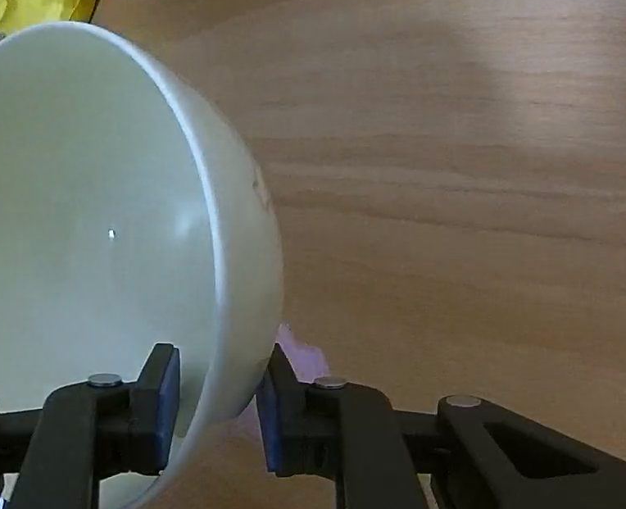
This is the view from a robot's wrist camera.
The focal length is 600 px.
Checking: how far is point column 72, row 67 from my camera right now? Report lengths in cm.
Approximately 12.9 cm.

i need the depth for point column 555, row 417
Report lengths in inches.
About 8.3 in.

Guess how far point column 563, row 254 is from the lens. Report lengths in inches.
8.8 in, roughly.

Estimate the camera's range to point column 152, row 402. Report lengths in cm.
The depth is 9.2 cm.

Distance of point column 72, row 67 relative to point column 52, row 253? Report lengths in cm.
I get 5.3 cm.

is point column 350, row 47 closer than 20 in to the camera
yes

